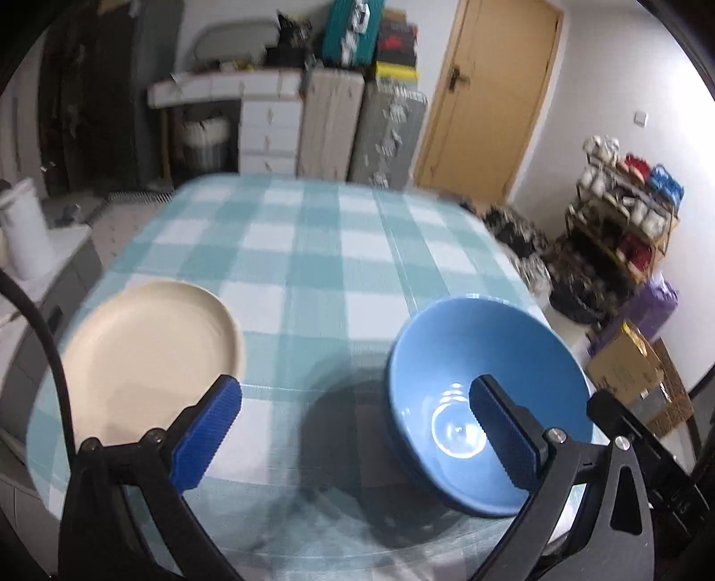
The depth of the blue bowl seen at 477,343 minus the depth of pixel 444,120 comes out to -56 inches.
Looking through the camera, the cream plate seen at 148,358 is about 8 inches away.
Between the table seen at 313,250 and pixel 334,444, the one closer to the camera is pixel 334,444.
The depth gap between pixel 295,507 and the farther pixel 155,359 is 2 inches.
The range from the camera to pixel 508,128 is 65 inches.
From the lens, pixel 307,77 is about 42 inches away.
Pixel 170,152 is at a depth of 51 inches.
